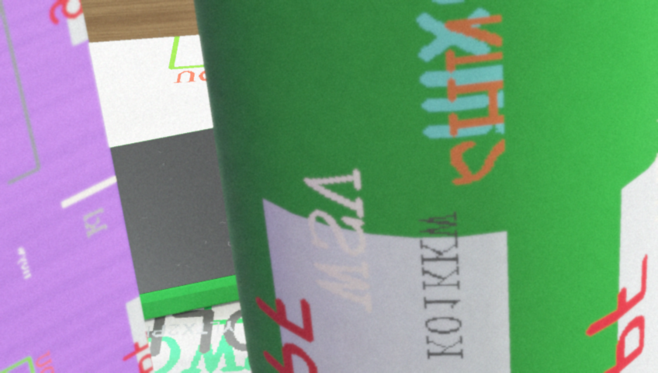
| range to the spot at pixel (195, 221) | 416 mm |
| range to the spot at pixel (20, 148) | 220 mm |
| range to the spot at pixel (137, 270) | 400 mm |
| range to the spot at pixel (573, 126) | 246 mm |
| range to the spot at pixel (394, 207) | 252 mm |
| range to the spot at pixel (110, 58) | 514 mm |
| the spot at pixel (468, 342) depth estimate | 266 mm |
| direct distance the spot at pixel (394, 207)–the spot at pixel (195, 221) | 171 mm |
